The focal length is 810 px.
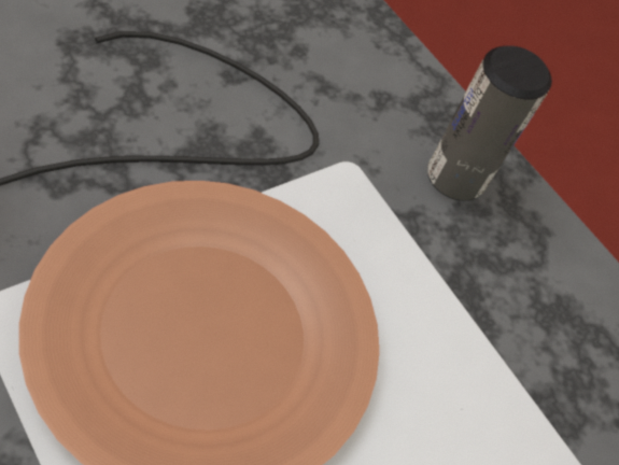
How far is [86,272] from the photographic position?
56.8 centimetres

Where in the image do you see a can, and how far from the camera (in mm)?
(489, 121), 608 mm

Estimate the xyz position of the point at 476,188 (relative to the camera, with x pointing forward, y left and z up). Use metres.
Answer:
(0.675, -0.138, 0.036)

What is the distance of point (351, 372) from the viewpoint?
1.853ft

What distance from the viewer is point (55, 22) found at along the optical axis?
2.333 feet

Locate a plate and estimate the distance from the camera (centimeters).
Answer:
[198,342], 56.4 centimeters

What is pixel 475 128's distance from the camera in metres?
0.62

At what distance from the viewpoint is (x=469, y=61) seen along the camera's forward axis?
182.7cm

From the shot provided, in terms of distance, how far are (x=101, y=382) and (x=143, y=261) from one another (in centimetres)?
10.1

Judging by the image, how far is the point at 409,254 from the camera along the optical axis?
649 mm

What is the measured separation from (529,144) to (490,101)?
1.17 m

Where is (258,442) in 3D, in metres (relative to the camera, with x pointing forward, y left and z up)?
(0.527, 0.033, -0.138)

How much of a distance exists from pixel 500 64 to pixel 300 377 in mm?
268

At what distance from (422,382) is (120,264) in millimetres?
236

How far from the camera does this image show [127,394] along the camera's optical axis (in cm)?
53.2

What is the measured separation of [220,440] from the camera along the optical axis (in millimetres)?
525
